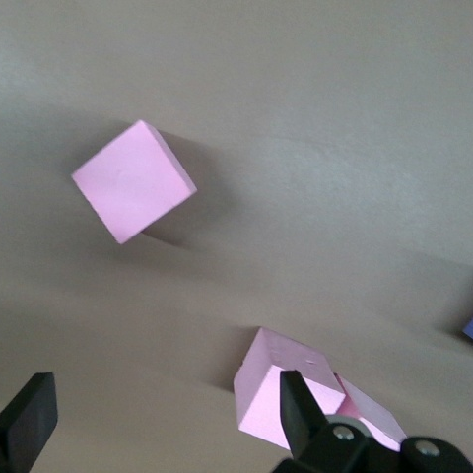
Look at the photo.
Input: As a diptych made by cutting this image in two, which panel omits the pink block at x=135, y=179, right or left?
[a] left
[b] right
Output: b
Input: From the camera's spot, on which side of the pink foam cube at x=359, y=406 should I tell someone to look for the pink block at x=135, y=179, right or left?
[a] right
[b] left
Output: b
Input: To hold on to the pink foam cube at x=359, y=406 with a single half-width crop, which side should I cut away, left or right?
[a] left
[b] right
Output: a
